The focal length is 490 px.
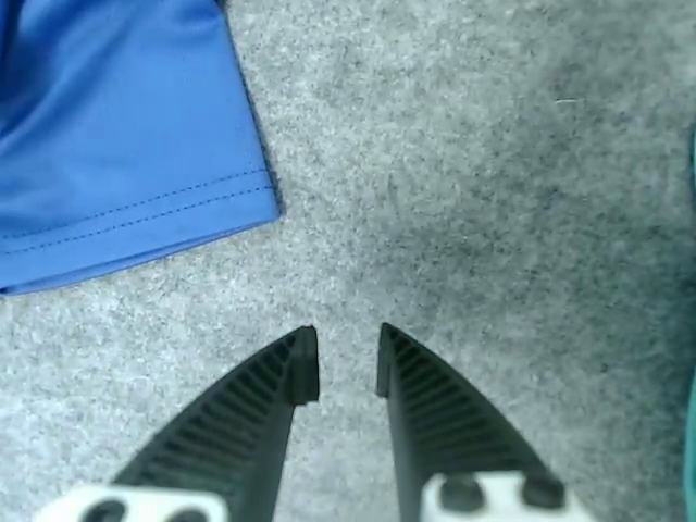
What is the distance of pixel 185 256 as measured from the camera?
0.171 metres

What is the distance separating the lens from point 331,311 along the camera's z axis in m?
0.169

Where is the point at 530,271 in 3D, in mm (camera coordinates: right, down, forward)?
(61, 3, 162)

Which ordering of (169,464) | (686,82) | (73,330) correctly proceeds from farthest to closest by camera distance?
(73,330) → (686,82) → (169,464)

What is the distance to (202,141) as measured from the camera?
161 mm

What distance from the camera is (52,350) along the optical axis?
17.8cm

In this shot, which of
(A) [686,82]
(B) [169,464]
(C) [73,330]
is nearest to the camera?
(B) [169,464]

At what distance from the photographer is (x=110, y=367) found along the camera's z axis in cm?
17.8

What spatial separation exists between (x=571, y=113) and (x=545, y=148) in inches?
0.51

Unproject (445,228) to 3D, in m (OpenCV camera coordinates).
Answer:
(0.033, -0.011, 0.162)

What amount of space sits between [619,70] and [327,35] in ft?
0.300

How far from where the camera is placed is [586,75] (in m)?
0.153

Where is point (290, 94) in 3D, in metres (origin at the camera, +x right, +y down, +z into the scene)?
(-0.018, -0.055, 0.160)

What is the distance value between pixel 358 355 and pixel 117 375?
0.087 meters

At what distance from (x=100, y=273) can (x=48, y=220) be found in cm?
2.5

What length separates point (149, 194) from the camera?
16.4 cm

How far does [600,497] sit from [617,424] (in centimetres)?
2.7

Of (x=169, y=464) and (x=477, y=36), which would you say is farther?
(x=477, y=36)

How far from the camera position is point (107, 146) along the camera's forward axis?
163 millimetres

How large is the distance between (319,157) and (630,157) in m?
0.099

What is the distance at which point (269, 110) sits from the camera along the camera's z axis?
6.36 inches

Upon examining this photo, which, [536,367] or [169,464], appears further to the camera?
[536,367]
